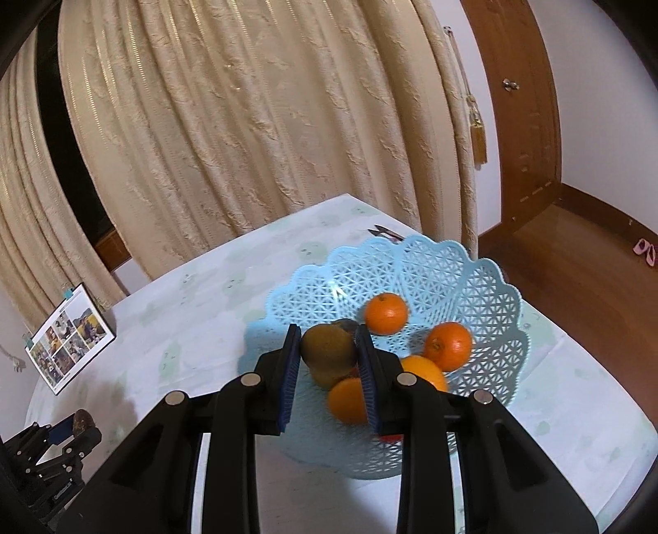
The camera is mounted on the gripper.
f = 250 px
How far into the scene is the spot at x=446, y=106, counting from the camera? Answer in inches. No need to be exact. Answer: 25
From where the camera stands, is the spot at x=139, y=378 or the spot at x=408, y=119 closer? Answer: spot at x=139, y=378
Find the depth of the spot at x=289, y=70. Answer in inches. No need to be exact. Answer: 22
